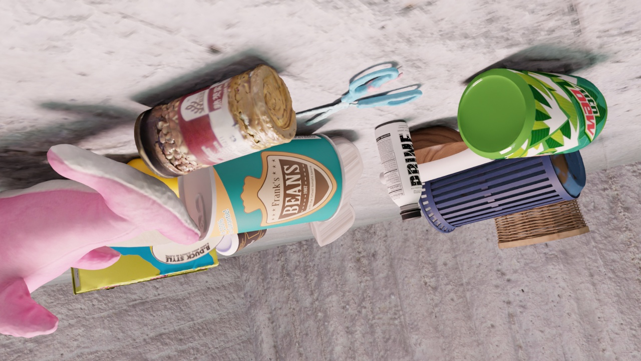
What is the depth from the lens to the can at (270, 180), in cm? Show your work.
Edges: (181, 199), (343, 174)
Physical size parallel to the image plane ≈ 17.1 cm
Size in pixels = √((343 − 181)² + (199 − 174)²) = 164 px
Focal length ≈ 460 px
Depth = focal length × physical size ÷ size in pixels = 460 × 17.1 ÷ 164 = 48.0 cm
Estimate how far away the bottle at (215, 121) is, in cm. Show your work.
Edges: (136, 146), (291, 98)
Physical size parallel to the image plane ≈ 11.8 cm
Size in pixels = √((291 − 136)² + (146 − 98)²) = 162 px
Depth = focal length × physical size ÷ size in pixels = 460 × 11.8 ÷ 162 = 33.5 cm
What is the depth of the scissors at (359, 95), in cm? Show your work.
Edges: (296, 115), (419, 84)
Physical size parallel to the image plane ≈ 12.0 cm
Size in pixels = √((419 − 296)² + (115 − 84)²) = 127 px
Depth = focal length × physical size ÷ size in pixels = 460 × 12.0 ÷ 127 = 43.5 cm
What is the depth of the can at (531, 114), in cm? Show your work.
Edges: (457, 116), (607, 116)
Physical size parallel to the image plane ≈ 15.0 cm
Size in pixels = 607 − 457 = 150 px
Depth = focal length × physical size ÷ size in pixels = 460 × 15.0 ÷ 150 = 46.0 cm
